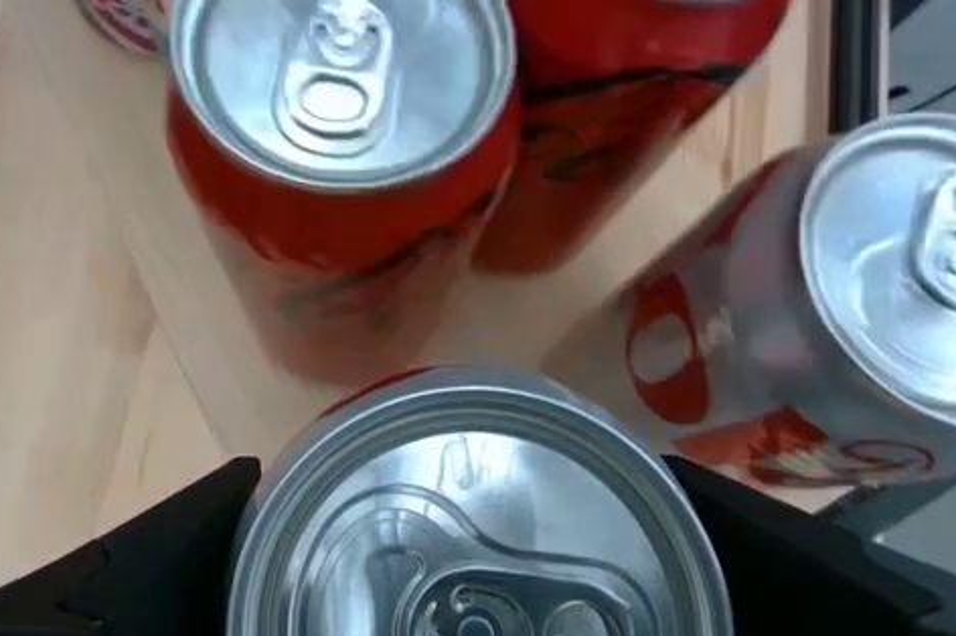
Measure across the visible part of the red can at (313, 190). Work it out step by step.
Actual span ≈ 5.4 cm
Edge pixels: (191, 190), (499, 190)
Span in pixels = 499 − 191 = 308 px
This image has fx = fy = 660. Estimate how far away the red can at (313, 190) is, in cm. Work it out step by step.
Distance from the camera = focal length × actual span ÷ span in pixels = 660 × 5.4 ÷ 308 = 11.6 cm
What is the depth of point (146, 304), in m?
0.368
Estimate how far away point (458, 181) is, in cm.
10.9
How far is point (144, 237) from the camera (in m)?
0.228
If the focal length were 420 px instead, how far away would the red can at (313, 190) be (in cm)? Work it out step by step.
Distance from the camera = focal length × actual span ÷ span in pixels = 420 × 5.4 ÷ 308 = 7.4 cm
